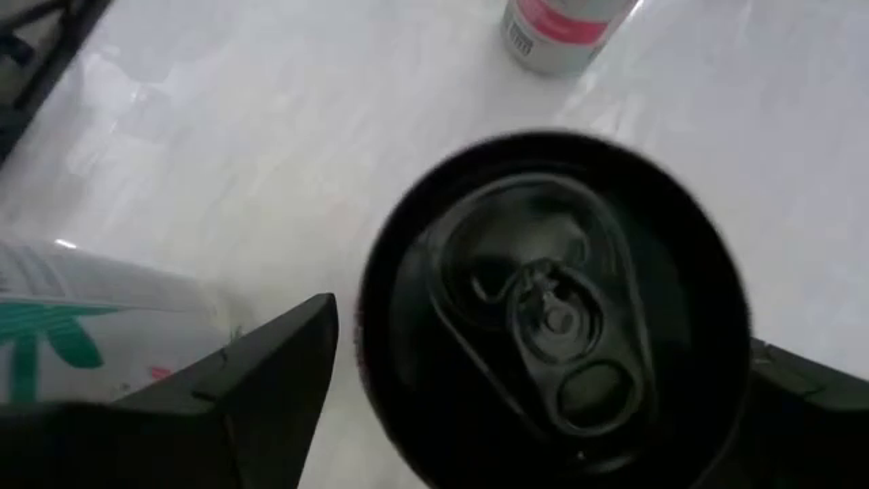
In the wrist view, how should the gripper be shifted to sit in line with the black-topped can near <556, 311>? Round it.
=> right by 0 in, then up by 1 in
